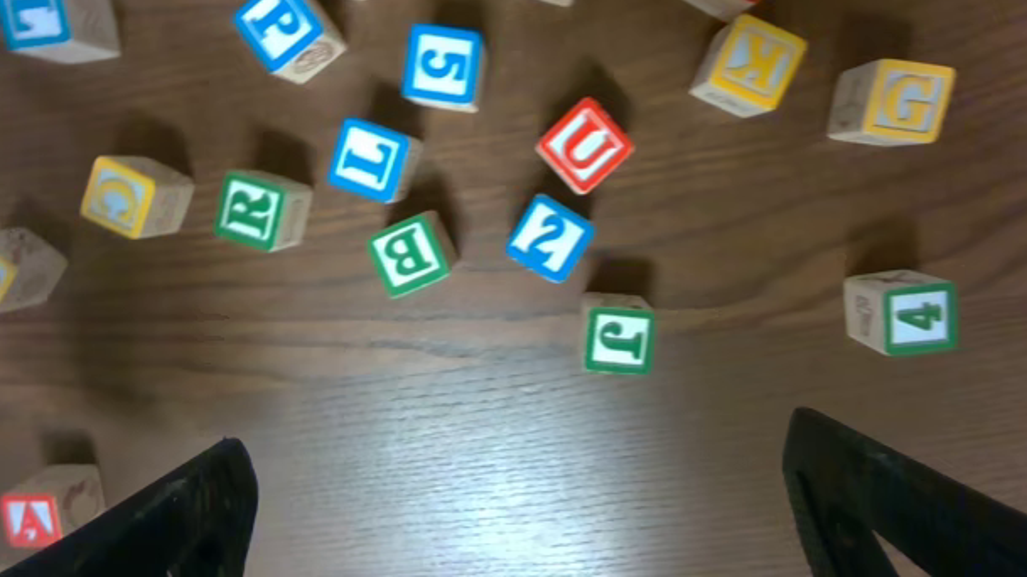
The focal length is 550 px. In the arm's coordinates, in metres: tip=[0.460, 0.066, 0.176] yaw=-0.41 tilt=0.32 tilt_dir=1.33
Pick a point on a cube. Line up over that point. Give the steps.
Cube: pixel (901, 309)
Going straight down, the gripper lands at: (523, 298)
Error right in the image ≈ 0.166 m
Error up in the image ≈ 0.002 m
Image right, in the arm's axes = (cos(yaw), sin(yaw)) = (cos(-0.41), sin(-0.41)) = (0.917, -0.399)
Image up, in the arm's axes = (-sin(yaw), cos(yaw)) = (0.399, 0.917)
Move = error right × image right + error up × image up = 0.166 × (0.917, -0.399) + 0.002 × (0.399, 0.917) = (0.153, -0.064) m
Target = tip + move = (0.460, 0.066) + (0.153, -0.064) = (0.613, 0.002) m
Length of the move = √(0.153² + (-0.064)²) = 0.166 m
Already lined up (within 0.02 m)? 0.166 ≥ 0.02, so no
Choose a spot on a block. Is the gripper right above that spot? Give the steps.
Block: pixel (754, 53)
Going straight down, the gripper lands at: (523, 298)
Error right in the image ≈ 0.095 m
Error up in the image ≈ 0.109 m
Image right, in the arm's axes = (cos(yaw), sin(yaw)) = (cos(-0.41), sin(-0.41)) = (0.917, -0.399)
Image up, in the arm's axes = (-sin(yaw), cos(yaw)) = (0.399, 0.917)
Move = error right × image right + error up × image up = 0.095 × (0.917, -0.399) + 0.109 × (0.399, 0.917) = (0.131, 0.062) m
Target = tip + move = (0.460, 0.066) + (0.131, 0.062) = (0.591, 0.128) m
Length of the move = √(0.131² + 0.062²) = 0.145 m
Lined up (within 0.02 m)? 0.145 ≥ 0.02, so no
